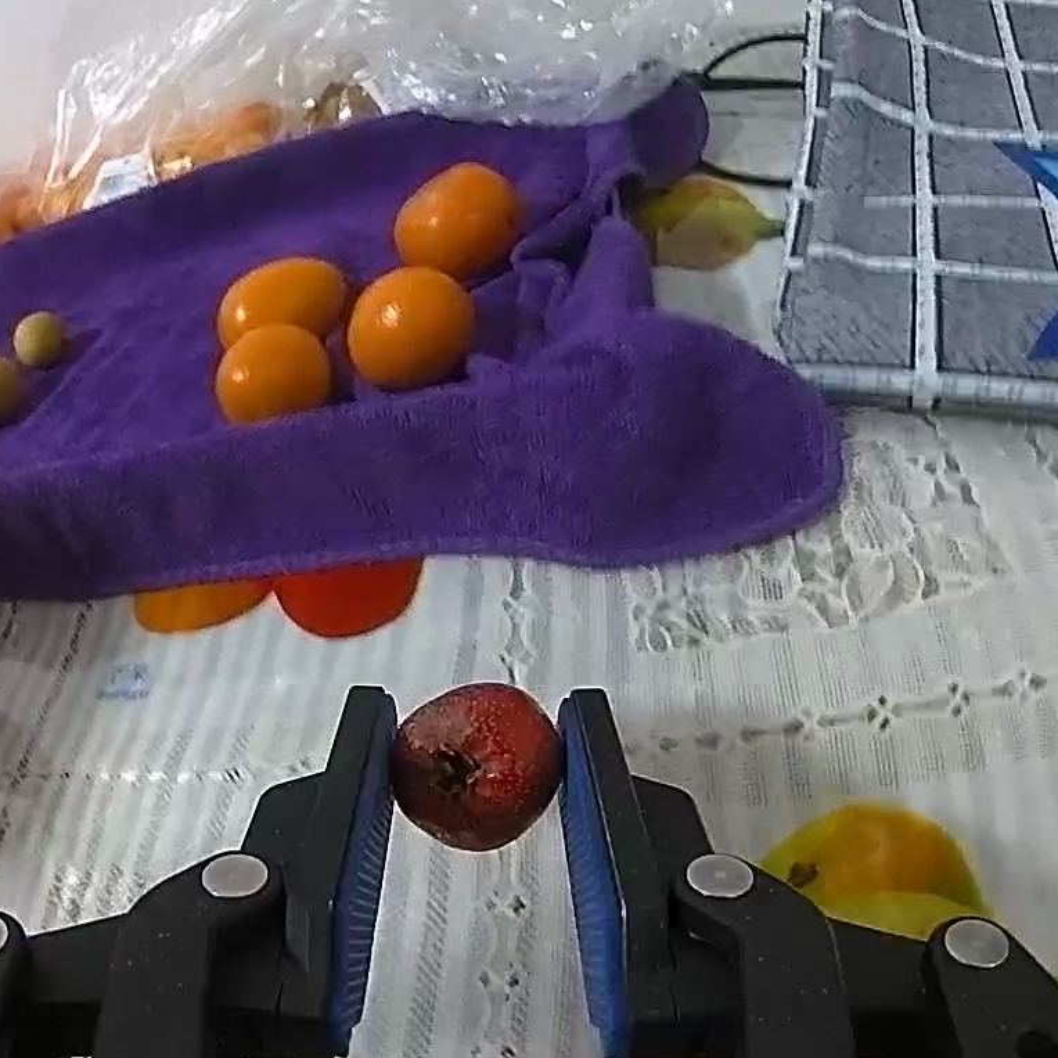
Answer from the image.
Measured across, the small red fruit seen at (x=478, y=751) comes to two centimetres.
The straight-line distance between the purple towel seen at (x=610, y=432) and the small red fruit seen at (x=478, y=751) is eight centimetres.
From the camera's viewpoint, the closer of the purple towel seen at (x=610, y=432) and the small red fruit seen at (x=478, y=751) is the small red fruit.
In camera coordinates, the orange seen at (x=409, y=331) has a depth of twenty-two centimetres.
